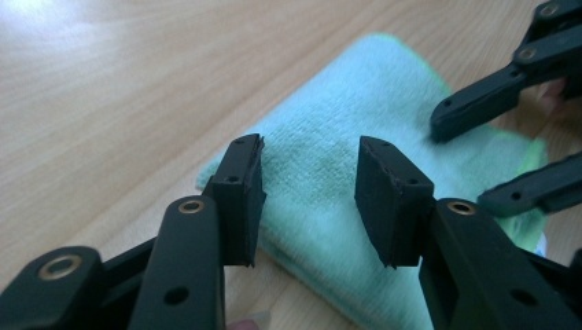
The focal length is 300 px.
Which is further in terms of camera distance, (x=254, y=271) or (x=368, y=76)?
(x=368, y=76)

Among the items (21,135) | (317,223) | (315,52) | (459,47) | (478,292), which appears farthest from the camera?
(459,47)

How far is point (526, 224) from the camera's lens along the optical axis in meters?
0.117

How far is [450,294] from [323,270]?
0.125 ft

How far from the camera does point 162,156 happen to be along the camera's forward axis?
0.134 m

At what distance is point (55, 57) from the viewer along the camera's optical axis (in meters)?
0.152

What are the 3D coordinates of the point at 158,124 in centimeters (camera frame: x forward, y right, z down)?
(14.2, -6.3, -1.9)

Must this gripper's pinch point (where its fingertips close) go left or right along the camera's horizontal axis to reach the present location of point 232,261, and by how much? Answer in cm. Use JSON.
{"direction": "left", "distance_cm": 2.5}

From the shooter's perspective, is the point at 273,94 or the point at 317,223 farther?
the point at 273,94

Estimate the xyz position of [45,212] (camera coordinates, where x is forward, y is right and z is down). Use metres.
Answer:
(0.115, -0.095, 0.018)

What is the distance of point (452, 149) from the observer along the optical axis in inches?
5.54

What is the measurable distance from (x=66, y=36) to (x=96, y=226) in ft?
0.374

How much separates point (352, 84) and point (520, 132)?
114 millimetres

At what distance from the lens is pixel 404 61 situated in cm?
15.5

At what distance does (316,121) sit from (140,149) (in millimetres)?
80

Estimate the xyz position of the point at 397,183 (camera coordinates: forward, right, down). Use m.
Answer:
(0.074, 0.026, 0.005)

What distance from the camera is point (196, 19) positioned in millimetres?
182

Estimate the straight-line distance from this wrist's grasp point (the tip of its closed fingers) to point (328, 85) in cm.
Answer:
5.2

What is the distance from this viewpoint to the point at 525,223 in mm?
117

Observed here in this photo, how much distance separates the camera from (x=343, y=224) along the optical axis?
100mm

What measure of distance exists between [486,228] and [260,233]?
0.216ft

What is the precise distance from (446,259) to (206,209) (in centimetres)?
5.4

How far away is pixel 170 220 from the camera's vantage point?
66mm

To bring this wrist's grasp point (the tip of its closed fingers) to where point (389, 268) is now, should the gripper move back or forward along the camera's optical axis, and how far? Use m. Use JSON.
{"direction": "back", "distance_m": 0.019}

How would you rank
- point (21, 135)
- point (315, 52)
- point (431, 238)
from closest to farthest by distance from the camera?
point (431, 238), point (21, 135), point (315, 52)

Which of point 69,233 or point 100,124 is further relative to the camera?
point 100,124

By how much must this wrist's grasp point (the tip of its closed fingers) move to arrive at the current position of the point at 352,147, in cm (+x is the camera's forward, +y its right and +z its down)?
(0.2, 1.4, -1.4)
